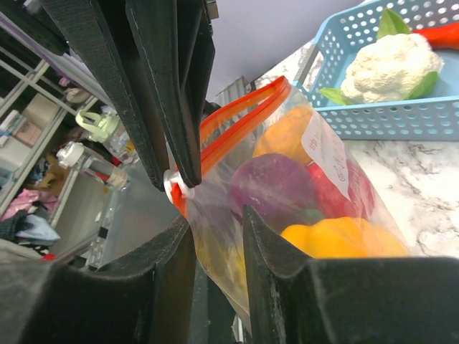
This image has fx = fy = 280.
Question: Is the carrot seen at column 442, row 37 sitting left or right of the fingertips?
Answer: Right

Question: Is the blue basket seen at column 429, row 118 sitting left or right of the fingertips?
Answer: Right

Question: Is the white cauliflower seen at column 388, row 67 sitting left or right of the fingertips?
Answer: Right

Question: Suppose you drive the end effector forward by 11 cm. Would you still come up short of the white cauliflower seen at column 388, row 67?
Answer: Yes

Question: How far past the fingertips, in the pointing direction, is the blue basket seen at column 429, row 118?
Answer: 16.1 cm

Question: Please estimate how far the carrot seen at column 442, row 37 lies ahead of the gripper tips along its pointing axis.
Answer: 30.0 cm

